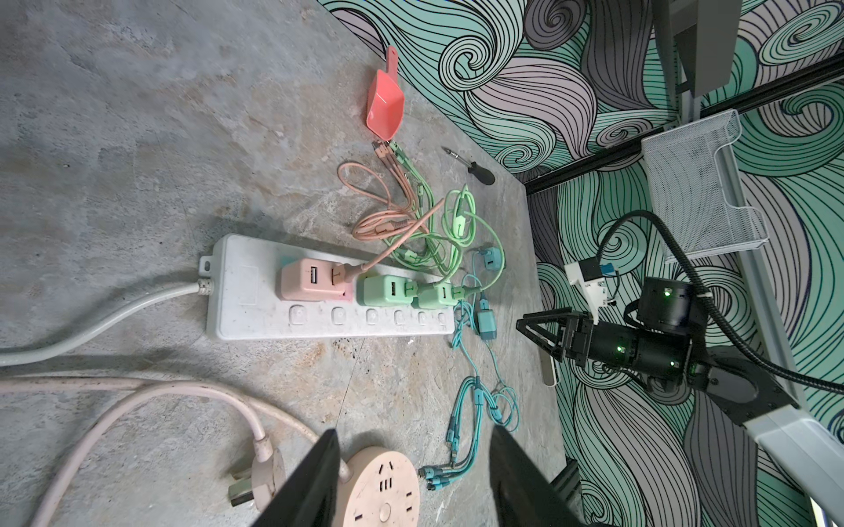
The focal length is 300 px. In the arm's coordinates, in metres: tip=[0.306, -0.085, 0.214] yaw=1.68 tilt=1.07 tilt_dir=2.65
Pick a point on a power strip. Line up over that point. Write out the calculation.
Power strip: at (247, 313)
Spot straight below the gripper: (220, 409)
Offset right in the image: about -0.002 m
Offset up in the image: about 0.066 m
Image right, in the arm's axes = (cos(yaw), sin(yaw)) = (cos(1.68), sin(1.68)) = (-0.109, 0.994)
Image up, in the arm's axes = (-sin(yaw), cos(yaw)) = (-0.994, -0.109)
Move = offset right * image right + offset up * image up = -0.002 * (-0.109, 0.994) + 0.066 * (-0.994, -0.109) = (-0.065, -0.009) m
Goal = tip + move = (0.306, -0.085) + (-0.065, -0.009) = (0.241, -0.094) m
Length of the move = sqrt((-0.065)^2 + (-0.009)^2) = 0.066 m
Lined up before moving (within 0.02 m)? 0.066 >= 0.02, so no
